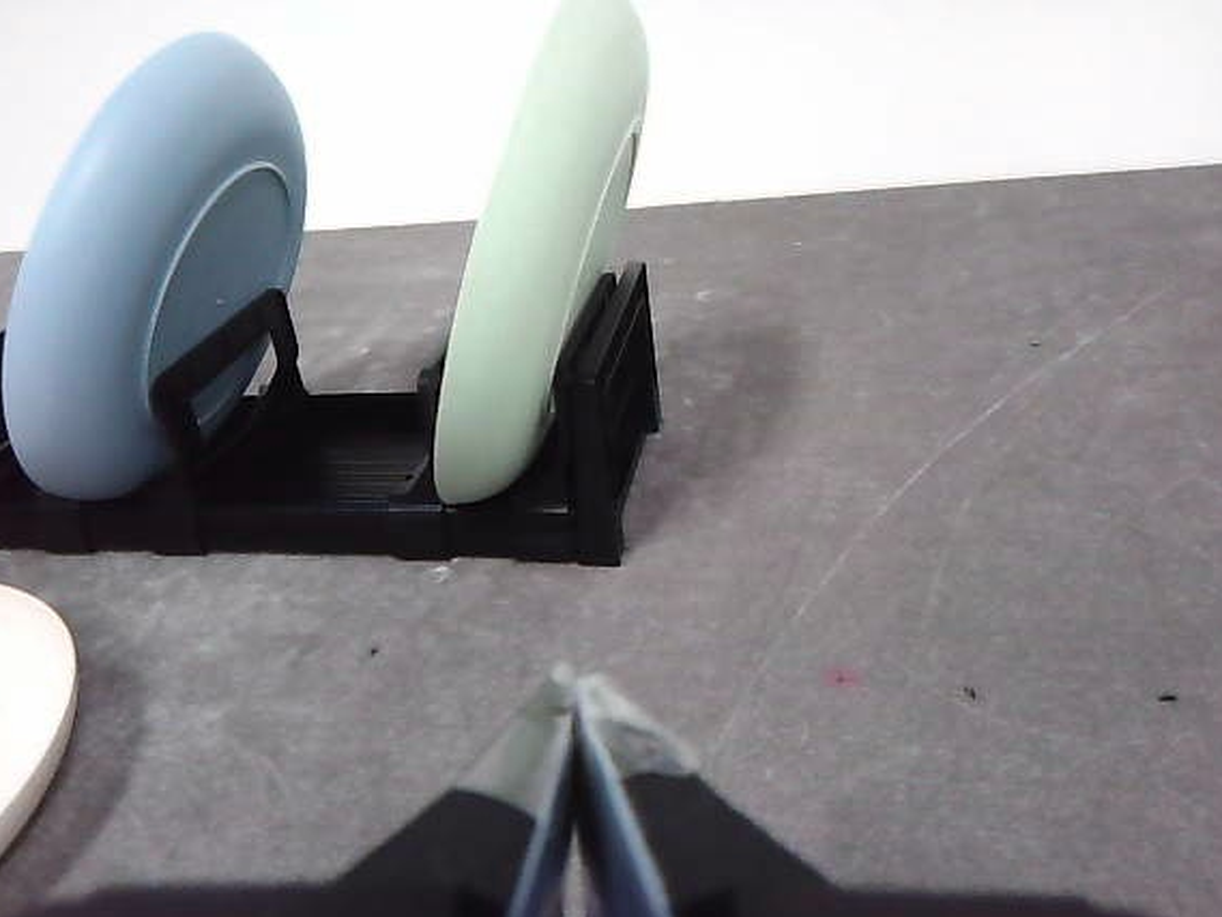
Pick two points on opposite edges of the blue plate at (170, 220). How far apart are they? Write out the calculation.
True span ≈ 17.7 cm
Edge pixels: (20, 457), (274, 77)
Apparent span = √((274 − 20)² + (457 − 77)²) = 457 px
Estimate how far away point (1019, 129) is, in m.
0.678
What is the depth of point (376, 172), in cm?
78.5
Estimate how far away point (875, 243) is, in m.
0.616
